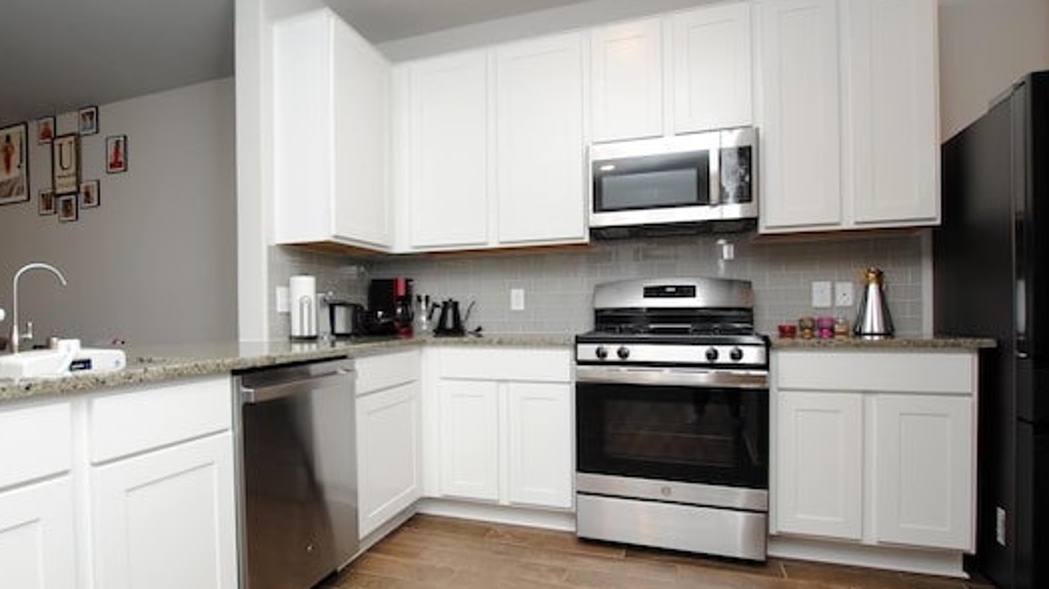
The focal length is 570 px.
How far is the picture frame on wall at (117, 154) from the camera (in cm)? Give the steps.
Edge pixels: (116, 134), (117, 173)
Physical span ≈ 30.9 cm
Apparent span = √((117 - 116)² + (173 - 134)²) = 39 px
Depth = focal length · physical span / apparent span = 570 · 30.9 / 39 = 451.6 cm
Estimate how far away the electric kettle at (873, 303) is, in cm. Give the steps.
Edge pixels: (873, 267), (873, 339)
Physical span ≈ 32.3 cm
Apparent span = 339 - 267 = 72 px
Depth = focal length · physical span / apparent span = 570 · 32.3 / 72 = 255.7 cm
